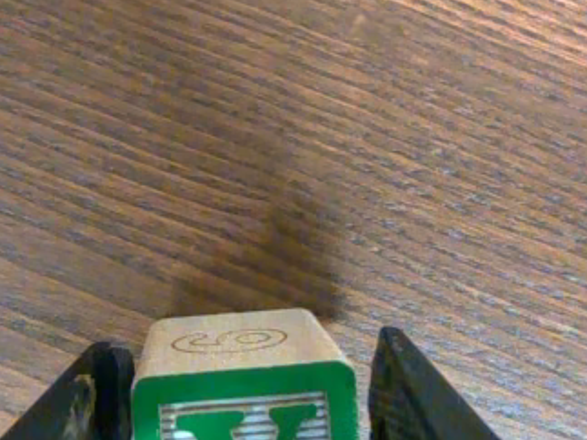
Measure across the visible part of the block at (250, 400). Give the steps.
Real size ≈ 3.0 cm
Opposite edges: (133, 400), (357, 400)
Size in the image = 357 - 133 = 224 px
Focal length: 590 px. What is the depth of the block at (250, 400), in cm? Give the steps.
Depth = focal length * real size / size in the image = 590 * 3.0 / 224 = 7.9 cm
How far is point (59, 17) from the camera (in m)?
0.112
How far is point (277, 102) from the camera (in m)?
0.113
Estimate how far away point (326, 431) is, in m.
0.079
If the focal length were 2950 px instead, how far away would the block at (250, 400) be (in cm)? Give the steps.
Depth = focal length * real size / size in the image = 2950 * 3.0 / 224 = 39.5 cm
